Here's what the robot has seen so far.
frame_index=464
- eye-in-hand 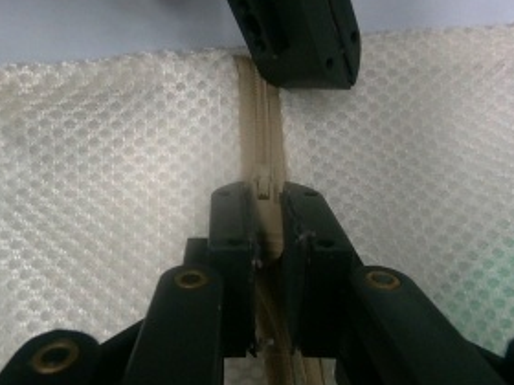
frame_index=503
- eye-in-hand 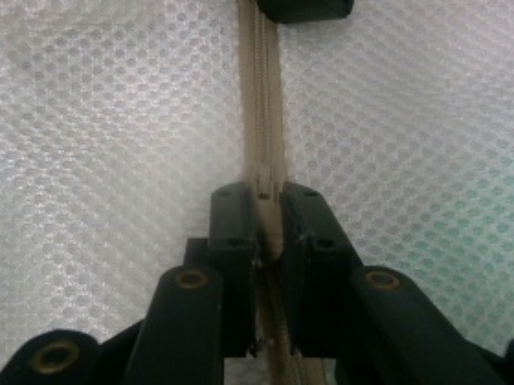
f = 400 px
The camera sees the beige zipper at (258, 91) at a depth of 4 inches.
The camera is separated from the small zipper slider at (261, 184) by 4 inches.
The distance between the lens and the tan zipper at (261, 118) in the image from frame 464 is 5 inches.
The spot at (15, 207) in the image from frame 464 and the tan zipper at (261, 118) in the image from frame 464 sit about 3 inches from each other.
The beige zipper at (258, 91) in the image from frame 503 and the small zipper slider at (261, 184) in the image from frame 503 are 1 inch apart.
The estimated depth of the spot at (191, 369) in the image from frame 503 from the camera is 2 inches.
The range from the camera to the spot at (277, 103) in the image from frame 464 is 5 inches.
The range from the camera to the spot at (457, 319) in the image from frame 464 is 4 inches.
